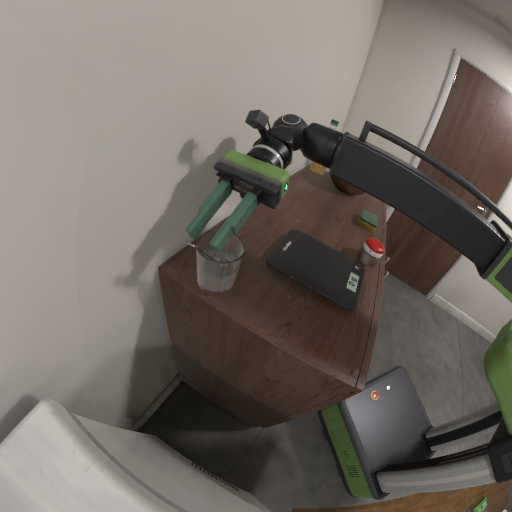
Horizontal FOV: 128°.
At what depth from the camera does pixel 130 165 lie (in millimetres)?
254

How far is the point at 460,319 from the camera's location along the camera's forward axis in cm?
166.5

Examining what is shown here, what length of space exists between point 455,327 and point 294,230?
2.275 meters

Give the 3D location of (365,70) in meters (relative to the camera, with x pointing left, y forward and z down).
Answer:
(-0.799, 1.146, -1.354)

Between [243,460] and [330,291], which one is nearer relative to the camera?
[330,291]

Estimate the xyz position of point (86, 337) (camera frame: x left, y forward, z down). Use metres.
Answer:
(0.298, 0.307, 0.143)

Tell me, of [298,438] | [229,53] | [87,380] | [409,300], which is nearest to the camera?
[229,53]

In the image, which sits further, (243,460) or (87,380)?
(243,460)

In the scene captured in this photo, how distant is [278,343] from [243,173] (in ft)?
0.913

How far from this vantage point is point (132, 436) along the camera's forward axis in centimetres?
37.8

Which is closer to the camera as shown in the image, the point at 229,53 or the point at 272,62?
the point at 229,53

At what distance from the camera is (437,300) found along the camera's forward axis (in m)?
1.743

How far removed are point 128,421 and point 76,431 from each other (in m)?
0.670

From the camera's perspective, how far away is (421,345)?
4.515 feet

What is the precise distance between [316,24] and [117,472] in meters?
0.991

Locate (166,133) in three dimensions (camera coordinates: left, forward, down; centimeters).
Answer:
(12.8, 27.8, -17.5)

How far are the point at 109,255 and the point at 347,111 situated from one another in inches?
69.37

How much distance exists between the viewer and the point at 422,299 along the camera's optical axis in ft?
5.839

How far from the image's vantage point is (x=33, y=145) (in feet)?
0.406

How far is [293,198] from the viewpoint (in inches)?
30.06

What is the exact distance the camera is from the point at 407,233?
165.4 cm

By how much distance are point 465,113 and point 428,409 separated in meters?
2.083

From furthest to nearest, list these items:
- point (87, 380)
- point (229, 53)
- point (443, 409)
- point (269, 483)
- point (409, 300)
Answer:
point (409, 300) → point (443, 409) → point (269, 483) → point (87, 380) → point (229, 53)
